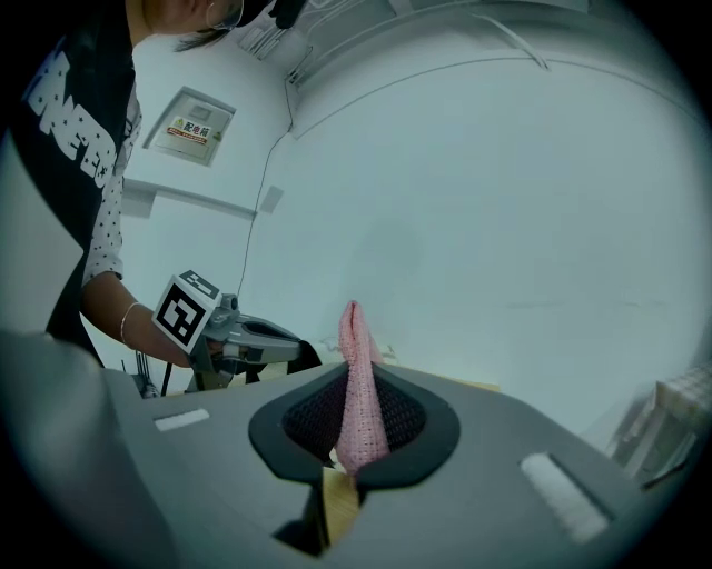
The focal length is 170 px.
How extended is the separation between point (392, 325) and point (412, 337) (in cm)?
8.0

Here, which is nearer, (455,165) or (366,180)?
(455,165)

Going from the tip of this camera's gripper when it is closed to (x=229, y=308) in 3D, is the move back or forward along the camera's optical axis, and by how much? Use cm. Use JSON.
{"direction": "forward", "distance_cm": 9.1}

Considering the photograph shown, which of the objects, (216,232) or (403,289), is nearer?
(403,289)

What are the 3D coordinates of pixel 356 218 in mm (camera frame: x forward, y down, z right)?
(681, -263, -3)

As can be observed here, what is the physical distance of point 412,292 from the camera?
0.533 meters

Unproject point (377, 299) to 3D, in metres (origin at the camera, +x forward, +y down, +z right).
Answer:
(0.604, 0.068, 0.074)

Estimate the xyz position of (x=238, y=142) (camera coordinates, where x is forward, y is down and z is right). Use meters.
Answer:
(0.818, -0.959, -0.823)

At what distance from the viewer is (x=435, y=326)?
48.1 centimetres

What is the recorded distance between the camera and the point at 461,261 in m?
0.450

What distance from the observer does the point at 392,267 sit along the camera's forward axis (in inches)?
22.79

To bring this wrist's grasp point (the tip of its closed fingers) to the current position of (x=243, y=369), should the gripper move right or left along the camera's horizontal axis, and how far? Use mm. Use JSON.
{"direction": "left", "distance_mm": 163}

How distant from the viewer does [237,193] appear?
0.888 m

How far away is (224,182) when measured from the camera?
805 millimetres

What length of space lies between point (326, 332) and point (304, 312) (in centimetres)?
17.2

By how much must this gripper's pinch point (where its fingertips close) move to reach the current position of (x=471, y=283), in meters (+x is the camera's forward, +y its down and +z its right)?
(0.324, -0.044, 0.335)

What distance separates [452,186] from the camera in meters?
0.467

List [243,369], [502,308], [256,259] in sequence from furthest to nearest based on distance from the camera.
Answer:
1. [256,259]
2. [502,308]
3. [243,369]

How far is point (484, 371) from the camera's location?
383 millimetres

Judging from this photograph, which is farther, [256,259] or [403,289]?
[256,259]

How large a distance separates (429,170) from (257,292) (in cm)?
125.6

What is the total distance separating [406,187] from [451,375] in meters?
0.656

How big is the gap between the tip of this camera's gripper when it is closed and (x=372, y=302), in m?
0.514

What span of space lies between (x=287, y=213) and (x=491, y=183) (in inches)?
40.88

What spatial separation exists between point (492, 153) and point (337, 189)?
65.5 centimetres

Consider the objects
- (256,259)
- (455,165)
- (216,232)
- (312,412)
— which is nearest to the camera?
(312,412)

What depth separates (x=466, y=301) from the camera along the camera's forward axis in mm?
435
